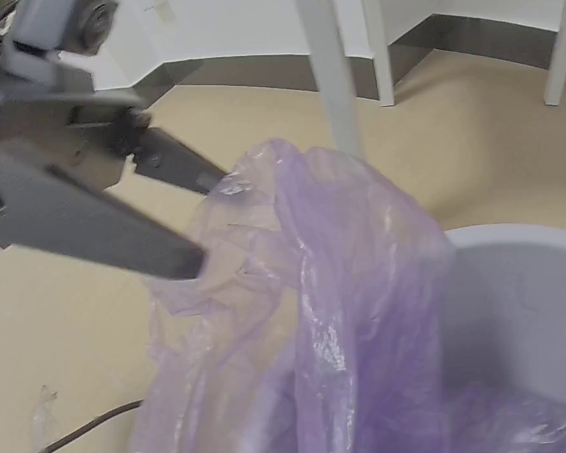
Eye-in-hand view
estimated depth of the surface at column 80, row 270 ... 70 centimeters.
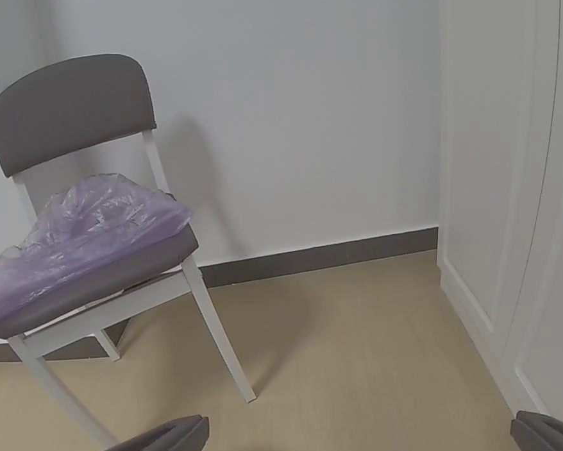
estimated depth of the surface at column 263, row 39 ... 85 centimeters.
